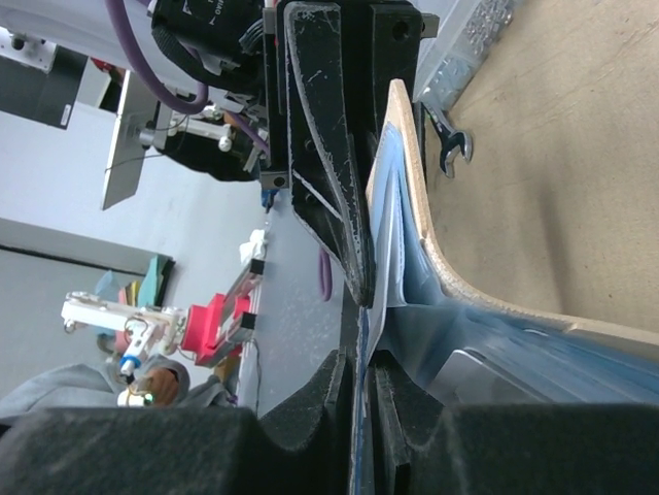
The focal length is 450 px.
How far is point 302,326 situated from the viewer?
57.3 cm

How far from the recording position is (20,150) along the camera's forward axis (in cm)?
283.6

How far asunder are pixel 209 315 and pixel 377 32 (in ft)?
3.335

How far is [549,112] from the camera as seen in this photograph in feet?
0.831

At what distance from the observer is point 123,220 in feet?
9.661

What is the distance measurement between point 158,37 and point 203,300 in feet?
9.196

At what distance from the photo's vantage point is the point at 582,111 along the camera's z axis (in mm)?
230

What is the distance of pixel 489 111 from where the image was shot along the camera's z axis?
0.312m

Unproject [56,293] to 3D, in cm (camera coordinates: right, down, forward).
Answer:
(-163.1, 27.6, 279.3)

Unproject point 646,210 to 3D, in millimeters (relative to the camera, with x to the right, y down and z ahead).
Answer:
(137, -16, 182)

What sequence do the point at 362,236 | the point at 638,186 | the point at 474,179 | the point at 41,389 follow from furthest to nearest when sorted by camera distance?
1. the point at 41,389
2. the point at 474,179
3. the point at 638,186
4. the point at 362,236

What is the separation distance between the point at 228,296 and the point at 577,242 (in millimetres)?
907

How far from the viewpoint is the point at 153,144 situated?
1.321 meters

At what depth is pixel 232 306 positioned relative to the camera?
1036mm

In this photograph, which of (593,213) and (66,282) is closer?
(593,213)

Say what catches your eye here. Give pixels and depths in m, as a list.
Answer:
- thin pale-blue sheet (375, 327): 0.135 m
- fanned blue sleeves (591, 361): 0.116 m

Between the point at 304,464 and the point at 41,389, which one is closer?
the point at 304,464

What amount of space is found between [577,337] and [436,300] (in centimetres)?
3.9
